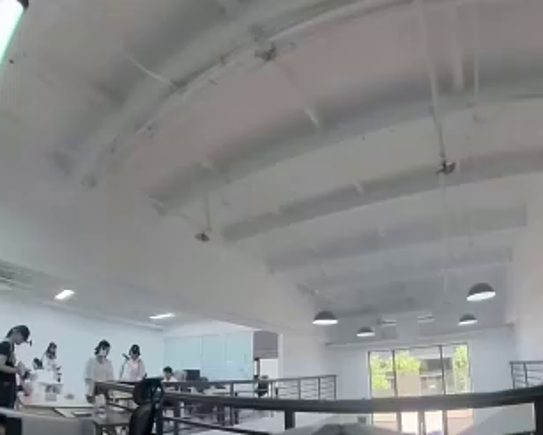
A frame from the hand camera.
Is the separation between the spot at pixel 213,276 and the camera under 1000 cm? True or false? true
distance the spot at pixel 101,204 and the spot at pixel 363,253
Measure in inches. roughly 182.7 in
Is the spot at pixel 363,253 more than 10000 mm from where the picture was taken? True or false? false
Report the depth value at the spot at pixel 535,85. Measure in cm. The camera is 186.7 cm from the spot at pixel 535,85.
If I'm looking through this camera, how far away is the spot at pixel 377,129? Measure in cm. It's about 278.0 cm away.
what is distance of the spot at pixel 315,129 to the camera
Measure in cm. It's roughly 312.7 cm from the lens.
